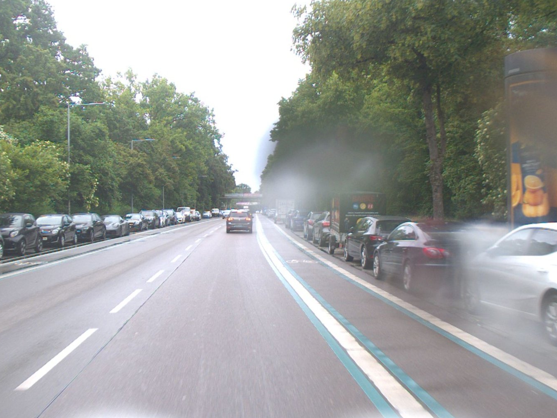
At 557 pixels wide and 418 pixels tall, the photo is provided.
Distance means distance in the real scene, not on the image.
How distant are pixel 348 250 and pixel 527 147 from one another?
7571 mm

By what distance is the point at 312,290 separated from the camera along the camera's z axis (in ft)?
43.3

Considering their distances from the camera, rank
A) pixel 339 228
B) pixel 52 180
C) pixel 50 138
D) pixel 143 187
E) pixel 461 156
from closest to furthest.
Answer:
pixel 339 228, pixel 461 156, pixel 52 180, pixel 50 138, pixel 143 187

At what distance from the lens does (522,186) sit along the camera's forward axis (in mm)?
15421

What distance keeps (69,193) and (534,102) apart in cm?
3399

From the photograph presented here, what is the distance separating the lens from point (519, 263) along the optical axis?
9086 millimetres

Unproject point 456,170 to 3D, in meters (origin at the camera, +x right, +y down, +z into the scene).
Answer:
(8.52, -1.76, 32.41)

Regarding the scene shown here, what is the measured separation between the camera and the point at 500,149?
1119 inches

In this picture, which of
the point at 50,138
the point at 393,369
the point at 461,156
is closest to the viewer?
the point at 393,369

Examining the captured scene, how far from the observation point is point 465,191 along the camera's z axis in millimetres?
31709

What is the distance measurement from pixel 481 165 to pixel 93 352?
2792cm

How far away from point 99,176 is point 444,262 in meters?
37.3

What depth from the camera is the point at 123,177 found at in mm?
63131

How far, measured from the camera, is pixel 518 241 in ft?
30.9

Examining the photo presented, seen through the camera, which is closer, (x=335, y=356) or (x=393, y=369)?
(x=393, y=369)

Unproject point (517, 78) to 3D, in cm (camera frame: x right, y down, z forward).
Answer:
(546, -284, 1549)

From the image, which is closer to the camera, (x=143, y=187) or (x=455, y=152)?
(x=455, y=152)

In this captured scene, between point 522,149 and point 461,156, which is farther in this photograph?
point 461,156

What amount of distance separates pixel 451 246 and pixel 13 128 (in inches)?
1635

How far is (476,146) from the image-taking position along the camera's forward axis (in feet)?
109

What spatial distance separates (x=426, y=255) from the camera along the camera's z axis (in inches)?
498

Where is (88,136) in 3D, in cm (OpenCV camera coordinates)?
(-1327, -478, 4612)

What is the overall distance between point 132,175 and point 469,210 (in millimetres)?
35643
